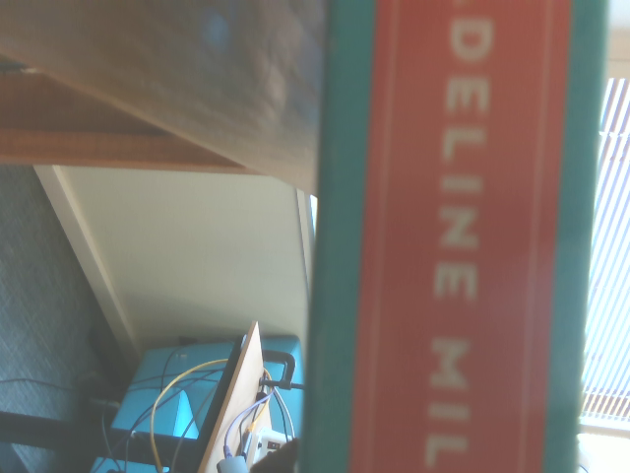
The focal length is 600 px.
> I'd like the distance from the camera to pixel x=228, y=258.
About 167.4 centimetres.
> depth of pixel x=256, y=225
About 158.0 centimetres.
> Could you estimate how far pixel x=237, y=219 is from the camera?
About 157.7 centimetres.
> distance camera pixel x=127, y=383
About 204.6 centimetres.
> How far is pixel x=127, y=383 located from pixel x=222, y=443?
About 113.0 centimetres.
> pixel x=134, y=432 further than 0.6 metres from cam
Yes.
